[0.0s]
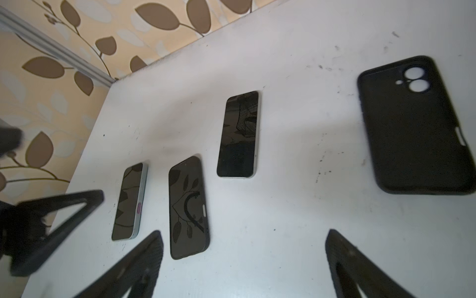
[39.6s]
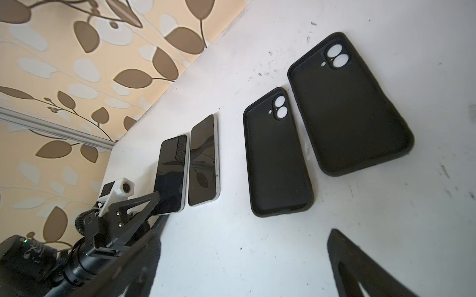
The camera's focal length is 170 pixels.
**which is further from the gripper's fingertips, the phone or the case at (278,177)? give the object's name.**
the phone

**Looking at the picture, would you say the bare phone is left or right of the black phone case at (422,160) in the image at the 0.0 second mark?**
left

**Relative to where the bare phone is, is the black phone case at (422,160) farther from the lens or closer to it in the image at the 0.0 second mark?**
closer

